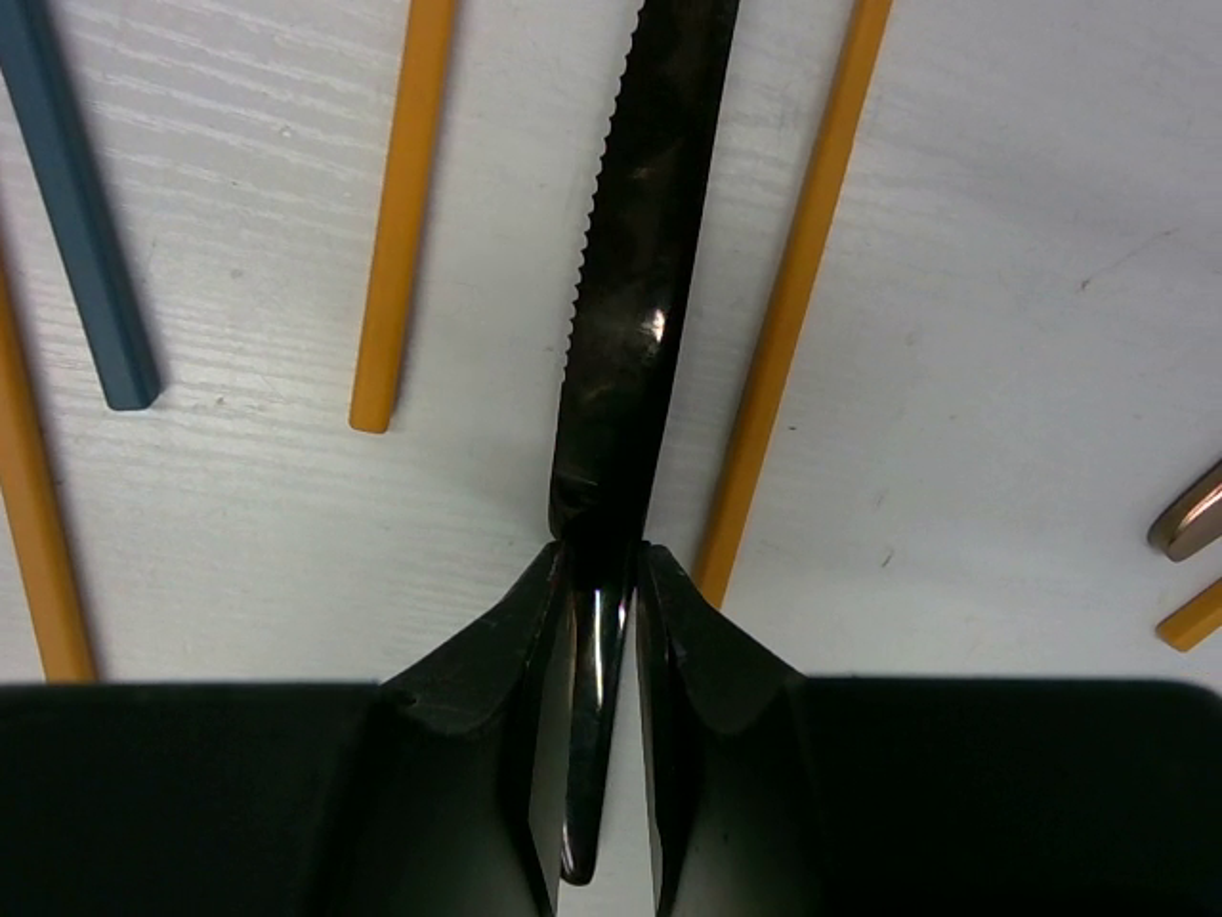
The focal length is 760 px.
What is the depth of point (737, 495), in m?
0.150
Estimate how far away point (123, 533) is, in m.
0.136
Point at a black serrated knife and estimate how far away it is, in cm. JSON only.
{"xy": [642, 237], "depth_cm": 12.1}
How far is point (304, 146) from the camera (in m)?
0.113
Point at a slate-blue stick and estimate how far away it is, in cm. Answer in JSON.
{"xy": [35, 75], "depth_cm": 10.2}
